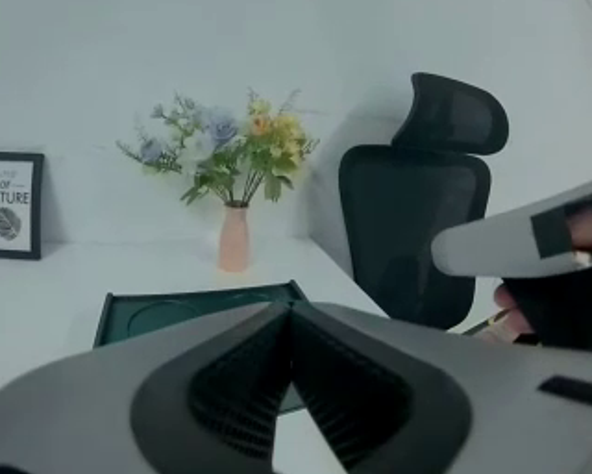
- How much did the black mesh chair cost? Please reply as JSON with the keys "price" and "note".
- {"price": null, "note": "The photo can't show what the chair cost."}
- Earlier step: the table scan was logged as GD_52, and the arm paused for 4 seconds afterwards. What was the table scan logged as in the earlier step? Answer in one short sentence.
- The table scan was logged as GD_52.
- How far does the camera sit from the box located at (195, 308)?
- Around 0.329 m
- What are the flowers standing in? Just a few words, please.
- In a pink vase
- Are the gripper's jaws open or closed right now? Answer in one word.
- Closed
- the point at (507, 241) vs the point at (167, 323), which is further away
- The point at (167, 323)
